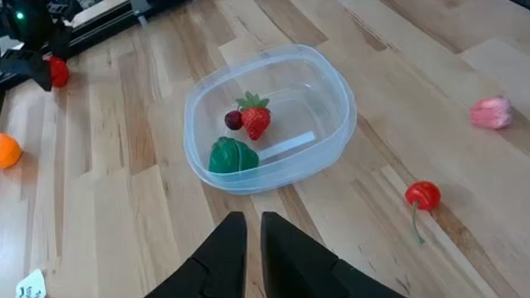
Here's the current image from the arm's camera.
If this image had been mistakenly mirrored left-to-right, on which side of the red tomato at [423, 192] would the strawberry at [251, 106] appear, right or left?
[A] left
[B] right
B
If a robot told to pick up whichever of the red tomato at [423, 192] or the strawberry at [251, 106] is on the left grabbed the wrong one, which did it grab?
[A] the red tomato
[B] the strawberry
A
For a loop over y counting down from height-1 in top-left-origin pixel coordinates, which is reached first, the red tomato at [423, 192] or the strawberry at [251, 106]?
[A] the red tomato
[B] the strawberry
A
If y increases upward from the bottom of the image, is the y of the strawberry at [251, 106] minus the y of the red tomato at [423, 192] negative or positive?
[A] positive
[B] negative
A
